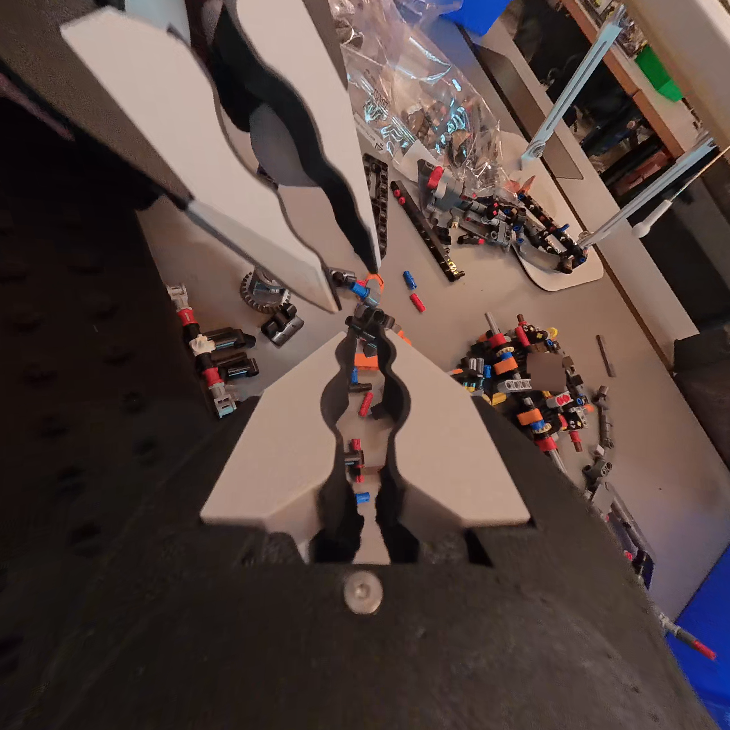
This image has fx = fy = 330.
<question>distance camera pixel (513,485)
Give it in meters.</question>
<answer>about 0.070 m</answer>
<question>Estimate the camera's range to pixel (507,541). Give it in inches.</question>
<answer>about 2.4 in</answer>
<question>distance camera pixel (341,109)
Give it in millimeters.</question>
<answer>about 119 mm</answer>
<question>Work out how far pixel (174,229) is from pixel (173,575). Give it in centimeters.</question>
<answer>about 19.2 cm</answer>
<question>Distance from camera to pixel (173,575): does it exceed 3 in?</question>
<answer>no</answer>
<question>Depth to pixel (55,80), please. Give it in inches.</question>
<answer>about 3.1 in</answer>
